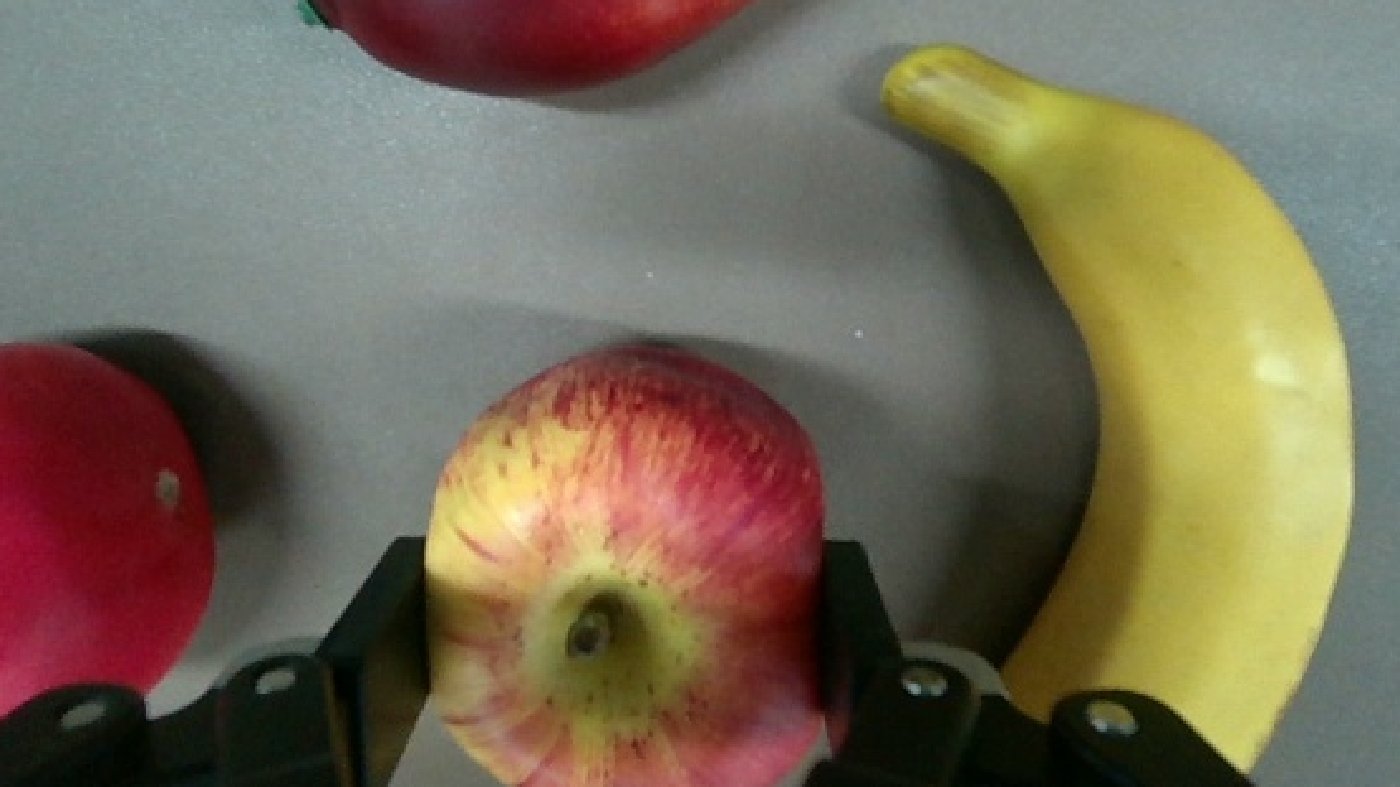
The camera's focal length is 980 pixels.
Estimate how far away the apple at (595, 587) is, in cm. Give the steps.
Physical span ~ 5.7 cm
Edges: (427, 590), (818, 585)
Span in the image = sqrt((818 - 427)**2 + (590 - 585)**2) = 391 px
Distance from the camera = focal length * physical span / span in the image = 980 * 5.7 / 391 = 14.3 cm
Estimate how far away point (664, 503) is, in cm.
13.8
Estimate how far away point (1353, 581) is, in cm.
19.8
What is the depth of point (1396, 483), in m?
0.195
